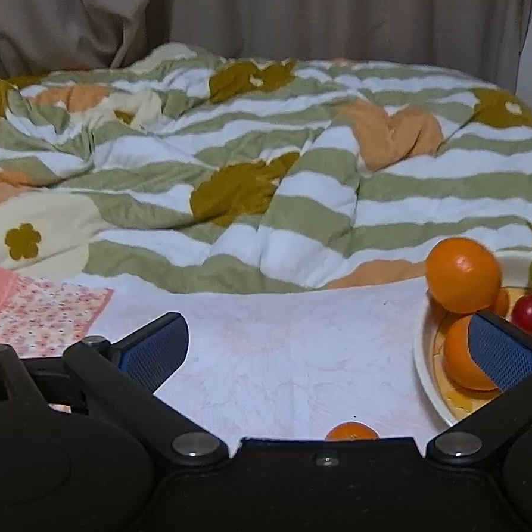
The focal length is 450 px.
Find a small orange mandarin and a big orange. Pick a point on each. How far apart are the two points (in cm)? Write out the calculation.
Small orange mandarin: pixel (454, 371), depth ~ 28.7 cm
Big orange: pixel (464, 279), depth ~ 29.9 cm
Offset in the image plane ~ 6.4 cm
Depth offset = 29.9 - 28.7 = 1.2 cm
Total distance = sqrt(offset in the image plane**2 + depth offset**2) = sqrt(6.4**2 + 1.2**2) = 6.5 cm
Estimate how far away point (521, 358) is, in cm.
10.4
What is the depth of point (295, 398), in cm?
29.6
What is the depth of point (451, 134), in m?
0.931
